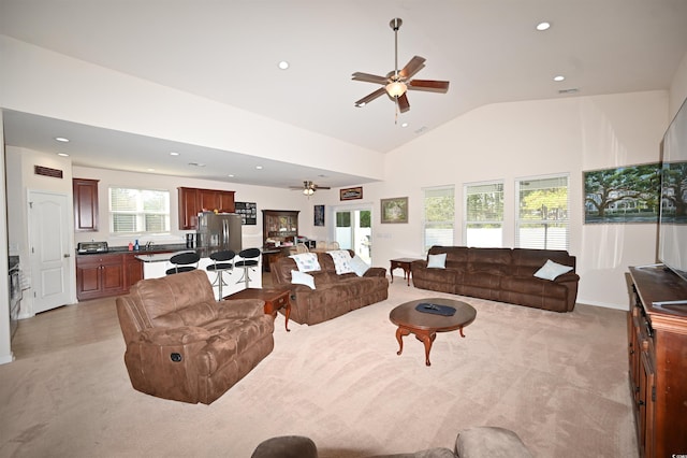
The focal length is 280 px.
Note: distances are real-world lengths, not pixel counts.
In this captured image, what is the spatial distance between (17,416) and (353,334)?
3.06m

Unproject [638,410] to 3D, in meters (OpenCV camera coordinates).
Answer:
(2.01, 1.23, 1.93)

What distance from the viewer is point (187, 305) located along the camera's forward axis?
2865 mm

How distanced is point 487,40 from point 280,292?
402 centimetres

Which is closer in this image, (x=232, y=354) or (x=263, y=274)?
(x=232, y=354)

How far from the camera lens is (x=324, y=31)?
314 cm

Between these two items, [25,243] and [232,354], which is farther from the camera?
[25,243]

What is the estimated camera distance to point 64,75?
10.2 ft

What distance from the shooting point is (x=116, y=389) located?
2562 mm

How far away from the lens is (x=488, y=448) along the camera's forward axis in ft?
3.41

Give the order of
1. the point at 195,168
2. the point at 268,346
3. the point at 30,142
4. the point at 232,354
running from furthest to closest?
the point at 195,168 → the point at 30,142 → the point at 268,346 → the point at 232,354

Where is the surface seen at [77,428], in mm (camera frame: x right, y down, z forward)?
(-1935, 1450, 2064)

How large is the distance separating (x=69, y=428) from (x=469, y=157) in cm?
714

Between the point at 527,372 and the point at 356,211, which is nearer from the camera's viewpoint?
the point at 527,372

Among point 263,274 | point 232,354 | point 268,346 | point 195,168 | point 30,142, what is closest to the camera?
point 232,354

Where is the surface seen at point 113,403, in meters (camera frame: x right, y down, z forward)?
(-1.92, 1.45, 2.36)

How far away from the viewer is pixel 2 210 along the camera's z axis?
115 inches

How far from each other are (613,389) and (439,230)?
4763mm

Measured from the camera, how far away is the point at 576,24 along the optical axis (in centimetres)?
290

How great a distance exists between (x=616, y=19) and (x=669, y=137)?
4.09 ft

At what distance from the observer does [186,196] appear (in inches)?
273

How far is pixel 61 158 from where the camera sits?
5082mm

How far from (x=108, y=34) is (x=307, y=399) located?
398 centimetres
